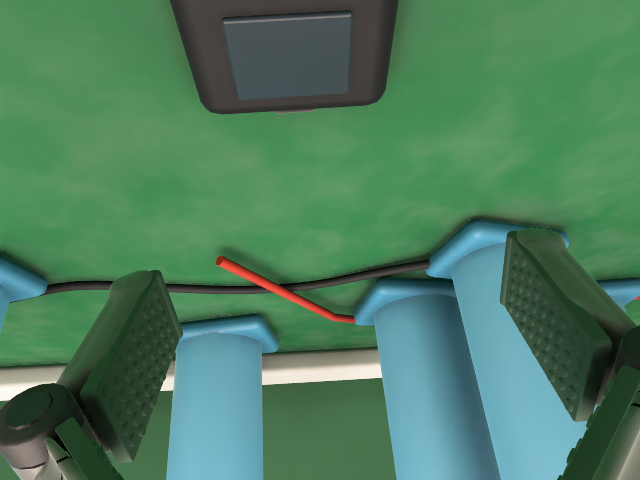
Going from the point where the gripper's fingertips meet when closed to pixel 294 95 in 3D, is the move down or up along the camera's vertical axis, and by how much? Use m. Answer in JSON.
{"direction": "up", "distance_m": 0.074}

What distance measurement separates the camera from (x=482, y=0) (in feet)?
0.636

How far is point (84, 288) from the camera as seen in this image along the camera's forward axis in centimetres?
38.0

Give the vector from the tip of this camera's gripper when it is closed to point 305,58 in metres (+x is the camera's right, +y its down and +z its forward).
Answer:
(-0.010, -0.084, 0.047)

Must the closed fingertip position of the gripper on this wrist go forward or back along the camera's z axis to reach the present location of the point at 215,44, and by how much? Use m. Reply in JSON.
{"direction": "forward", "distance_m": 0.041}

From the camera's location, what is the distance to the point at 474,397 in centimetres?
38.3

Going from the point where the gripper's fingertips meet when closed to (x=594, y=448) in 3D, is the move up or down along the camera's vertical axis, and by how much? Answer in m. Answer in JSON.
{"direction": "down", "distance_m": 0.020}

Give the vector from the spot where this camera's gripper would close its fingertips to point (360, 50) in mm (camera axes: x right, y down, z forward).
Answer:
(12, -88, 49)

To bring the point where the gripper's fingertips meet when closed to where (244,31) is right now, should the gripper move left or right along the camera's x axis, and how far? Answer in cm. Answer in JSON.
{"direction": "left", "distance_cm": 3.2}

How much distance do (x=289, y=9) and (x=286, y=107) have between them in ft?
0.157

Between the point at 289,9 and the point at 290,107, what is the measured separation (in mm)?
48

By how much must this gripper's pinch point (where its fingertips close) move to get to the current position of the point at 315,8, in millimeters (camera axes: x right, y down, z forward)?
(-6, -96, 32)

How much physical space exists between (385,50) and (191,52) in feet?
0.253

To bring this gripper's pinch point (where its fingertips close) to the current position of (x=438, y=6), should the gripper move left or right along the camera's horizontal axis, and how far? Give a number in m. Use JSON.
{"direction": "right", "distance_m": 0.045}

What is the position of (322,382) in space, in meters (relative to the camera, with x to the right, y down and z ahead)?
(0.004, 0.219, 0.711)

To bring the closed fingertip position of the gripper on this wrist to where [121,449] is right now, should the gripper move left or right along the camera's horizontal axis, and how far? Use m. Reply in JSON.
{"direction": "left", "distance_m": 0.049}

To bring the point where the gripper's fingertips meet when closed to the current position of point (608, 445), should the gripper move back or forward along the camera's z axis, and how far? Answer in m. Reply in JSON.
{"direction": "back", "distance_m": 0.064}

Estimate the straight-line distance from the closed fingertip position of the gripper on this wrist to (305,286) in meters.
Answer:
0.280

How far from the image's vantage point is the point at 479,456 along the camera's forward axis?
356mm

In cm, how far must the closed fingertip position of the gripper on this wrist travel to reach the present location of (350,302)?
33.9
